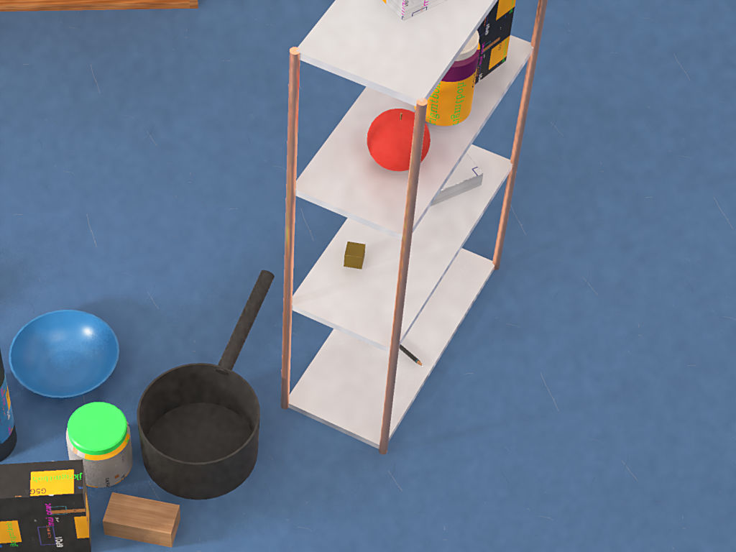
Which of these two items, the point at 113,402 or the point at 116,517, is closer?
the point at 116,517

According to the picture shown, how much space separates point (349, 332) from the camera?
226.7 cm

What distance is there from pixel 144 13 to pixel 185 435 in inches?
35.31

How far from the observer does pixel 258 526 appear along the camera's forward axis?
2.35 m

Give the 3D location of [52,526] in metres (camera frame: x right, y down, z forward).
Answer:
(-0.418, 0.331, 2.242)

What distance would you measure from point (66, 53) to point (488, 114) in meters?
0.99

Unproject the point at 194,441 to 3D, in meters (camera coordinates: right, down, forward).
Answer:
(-0.248, 0.237, 2.425)

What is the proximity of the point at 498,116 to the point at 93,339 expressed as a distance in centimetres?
81.1

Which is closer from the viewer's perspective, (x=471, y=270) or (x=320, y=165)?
(x=320, y=165)

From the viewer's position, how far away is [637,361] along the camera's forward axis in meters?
2.56

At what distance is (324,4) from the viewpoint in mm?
3026

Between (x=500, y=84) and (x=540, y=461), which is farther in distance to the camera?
(x=540, y=461)

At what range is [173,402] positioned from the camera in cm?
244.7

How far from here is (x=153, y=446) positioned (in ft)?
7.57

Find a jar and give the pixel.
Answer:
(100, 443)

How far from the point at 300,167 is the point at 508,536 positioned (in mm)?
749

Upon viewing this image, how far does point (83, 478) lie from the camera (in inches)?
87.41

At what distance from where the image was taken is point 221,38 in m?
2.96
